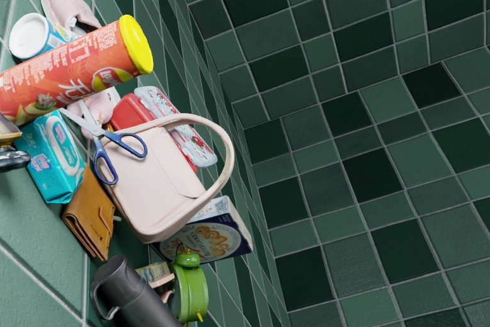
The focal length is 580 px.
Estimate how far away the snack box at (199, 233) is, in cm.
118.8
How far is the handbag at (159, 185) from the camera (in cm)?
100.3
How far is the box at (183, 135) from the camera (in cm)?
110.2
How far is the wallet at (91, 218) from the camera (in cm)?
90.0
